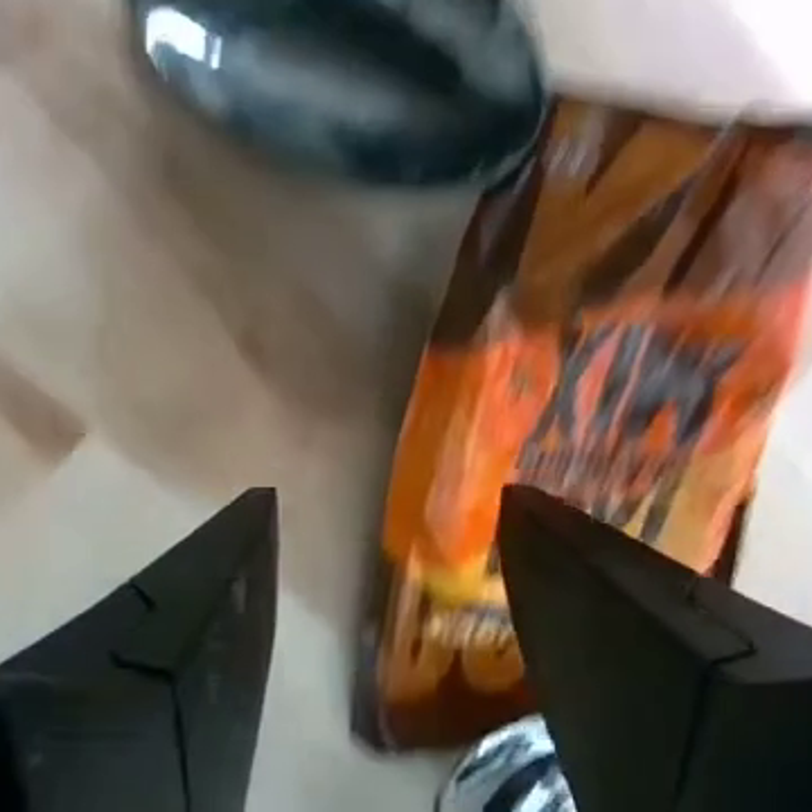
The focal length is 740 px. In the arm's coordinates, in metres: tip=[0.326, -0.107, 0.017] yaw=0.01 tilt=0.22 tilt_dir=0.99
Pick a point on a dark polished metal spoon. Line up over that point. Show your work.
Dark polished metal spoon: pixel (411, 89)
Going straight down, the gripper lands at: (385, 494)
Error right in the image ~ 0.002 m
Error up in the image ~ 0.064 m
Image right, in the arm's axes = (cos(yaw), sin(yaw)) = (cos(0.01), sin(0.01)) = (1.000, 0.010)
Image up, in the arm's axes = (-sin(yaw), cos(yaw)) = (-0.010, 1.000)
Move = error right * image right + error up * image up = 0.002 * (1.000, 0.010) + 0.064 * (-0.010, 1.000) = (0.001, 0.064) m
Goal = tip + move = (0.326, -0.107) + (0.001, 0.064) = (0.327, -0.043) m
Distance to move = sqrt(0.001**2 + 0.064**2) = 0.064 m
Lined up already (within 0.02 m)? 0.064 >= 0.02, so no
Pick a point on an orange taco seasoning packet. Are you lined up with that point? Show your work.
Orange taco seasoning packet: pixel (605, 364)
Going straight down, the gripper lands at: (385, 494)
Error right in the image ~ 0.033 m
Error up in the image ~ 0.023 m
Image right, in the arm's axes = (cos(yaw), sin(yaw)) = (cos(0.01), sin(0.01)) = (1.000, 0.010)
Image up, in the arm's axes = (-sin(yaw), cos(yaw)) = (-0.010, 1.000)
Move = error right * image right + error up * image up = 0.033 * (1.000, 0.010) + 0.023 * (-0.010, 1.000) = (0.033, 0.023) m
Goal = tip + move = (0.326, -0.107) + (0.033, 0.023) = (0.359, -0.084) m
Distance to move = sqrt(0.033**2 + 0.023**2) = 0.040 m
Lined up (within 0.02 m)? 0.040 >= 0.02, so no
